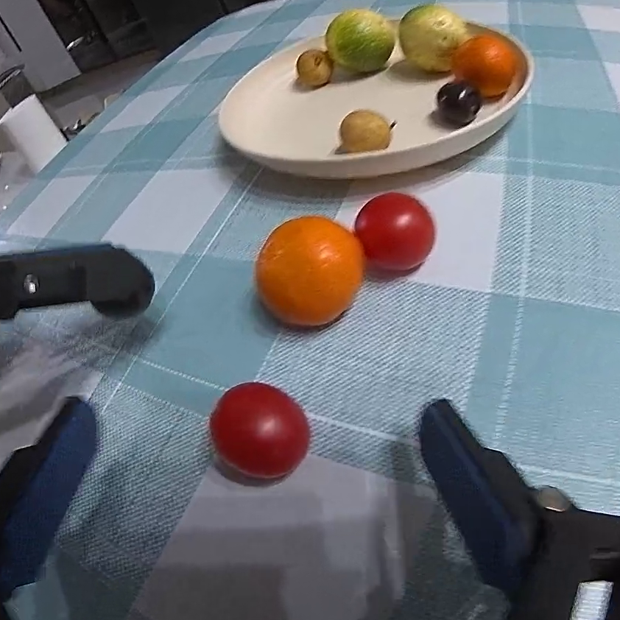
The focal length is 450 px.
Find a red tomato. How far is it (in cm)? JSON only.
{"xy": [393, 231], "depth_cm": 15.9}
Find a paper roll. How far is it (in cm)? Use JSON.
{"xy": [31, 132], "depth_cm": 60.0}
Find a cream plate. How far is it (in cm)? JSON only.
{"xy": [296, 124], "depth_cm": 27.6}
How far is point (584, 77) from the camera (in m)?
0.214
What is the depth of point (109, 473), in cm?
16.3
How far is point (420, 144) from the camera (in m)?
0.179
